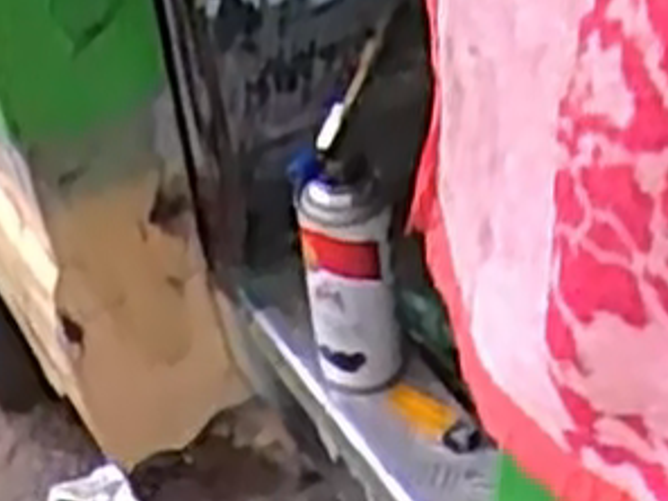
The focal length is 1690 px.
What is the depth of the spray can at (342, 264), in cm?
121.3
